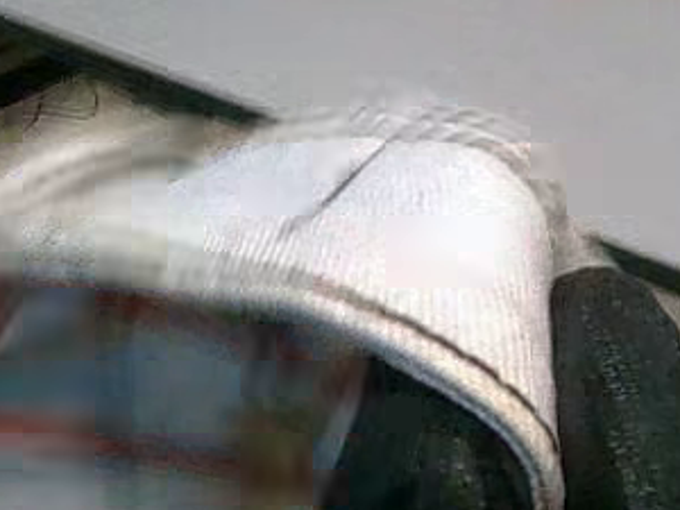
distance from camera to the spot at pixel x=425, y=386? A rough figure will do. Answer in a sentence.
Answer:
Measured from the camera, the spot at pixel x=425, y=386 is 6 centimeters away.
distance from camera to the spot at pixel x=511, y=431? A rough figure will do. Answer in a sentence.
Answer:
Measured from the camera, the spot at pixel x=511, y=431 is 6 centimeters away.
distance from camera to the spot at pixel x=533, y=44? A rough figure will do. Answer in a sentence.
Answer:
Measured from the camera, the spot at pixel x=533, y=44 is 50 centimeters away.
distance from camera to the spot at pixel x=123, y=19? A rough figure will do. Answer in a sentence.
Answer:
Measured from the camera, the spot at pixel x=123, y=19 is 51 centimeters away.
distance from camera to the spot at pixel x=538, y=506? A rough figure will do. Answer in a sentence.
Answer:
Measured from the camera, the spot at pixel x=538, y=506 is 6 centimeters away.
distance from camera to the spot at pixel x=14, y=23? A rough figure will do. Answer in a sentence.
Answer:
Measured from the camera, the spot at pixel x=14, y=23 is 51 centimeters away.
